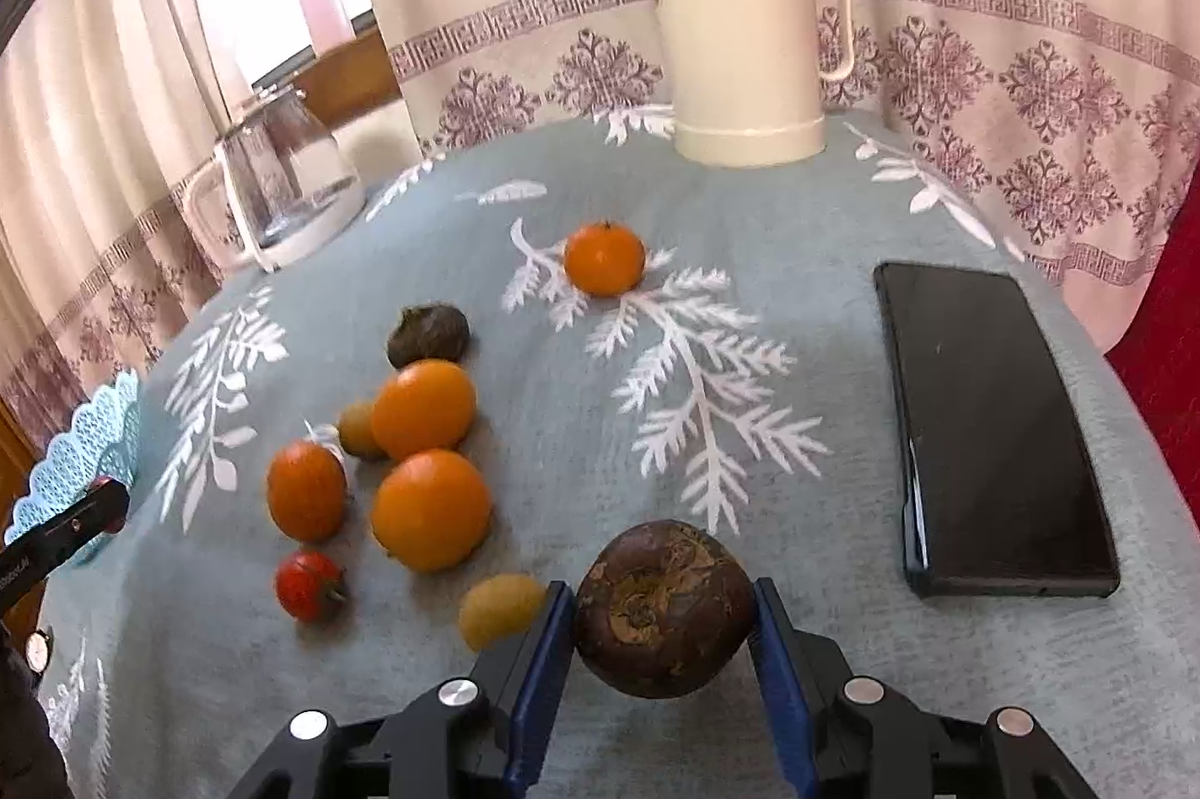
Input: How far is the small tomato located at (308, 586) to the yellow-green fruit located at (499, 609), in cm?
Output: ~8.1 centimetres.
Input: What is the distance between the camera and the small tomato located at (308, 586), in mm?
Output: ~147 millimetres.
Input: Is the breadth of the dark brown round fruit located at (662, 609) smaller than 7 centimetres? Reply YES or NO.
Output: YES.
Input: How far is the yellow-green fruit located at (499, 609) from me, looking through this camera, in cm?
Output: ~13.1 centimetres.
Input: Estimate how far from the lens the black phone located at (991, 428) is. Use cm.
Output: ~15.5 centimetres.
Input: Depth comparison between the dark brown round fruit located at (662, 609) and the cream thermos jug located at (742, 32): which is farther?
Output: The cream thermos jug.
